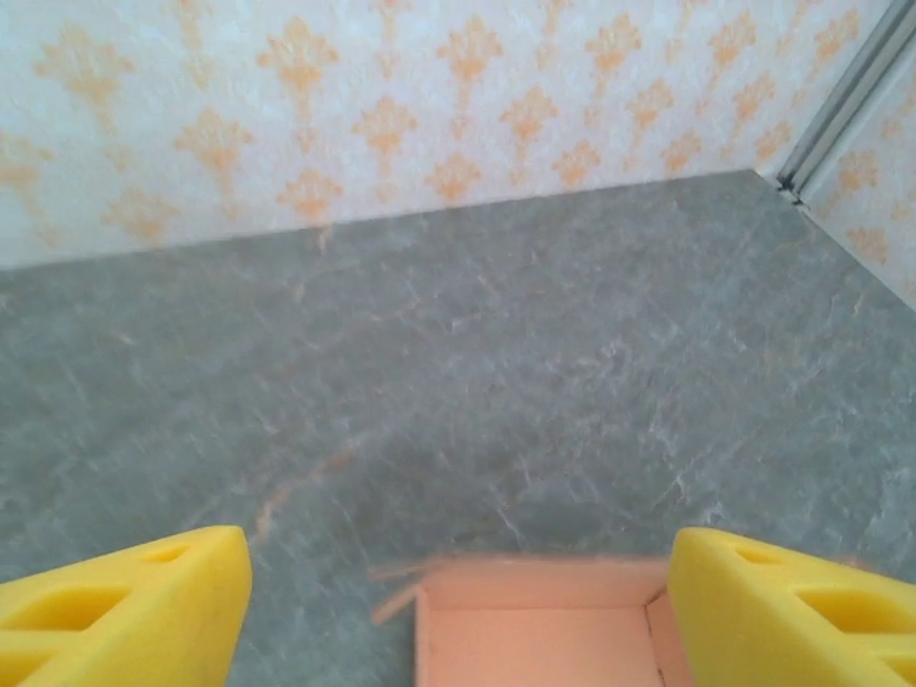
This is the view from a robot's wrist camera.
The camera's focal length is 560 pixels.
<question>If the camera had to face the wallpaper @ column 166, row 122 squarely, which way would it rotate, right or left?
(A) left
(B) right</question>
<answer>A</answer>
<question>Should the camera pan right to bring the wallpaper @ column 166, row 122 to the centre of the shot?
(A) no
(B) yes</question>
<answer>A</answer>
